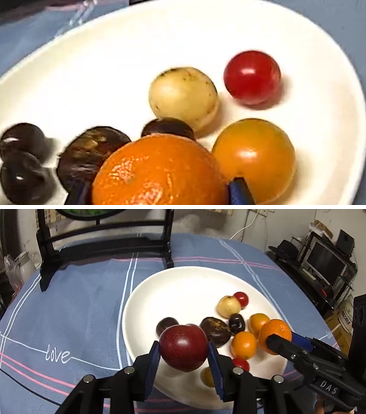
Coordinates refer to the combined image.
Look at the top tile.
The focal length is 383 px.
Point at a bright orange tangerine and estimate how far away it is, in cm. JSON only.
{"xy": [160, 203], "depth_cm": 10.4}
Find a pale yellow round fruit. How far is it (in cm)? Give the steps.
Position in the image: (183, 97)
Opposite edges: (151, 82), (220, 113)
Span in the image = √((220 - 151)² + (113 - 82)²) = 76 px
True span ≈ 4.0 cm
Depth = focal length × true span / span in the image = 383 × 4.0 / 76 = 20.2 cm
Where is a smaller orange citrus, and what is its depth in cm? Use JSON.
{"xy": [254, 160], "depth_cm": 14.9}
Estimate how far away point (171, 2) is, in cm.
28.4
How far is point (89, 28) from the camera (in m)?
0.300
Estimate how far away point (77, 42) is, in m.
0.298
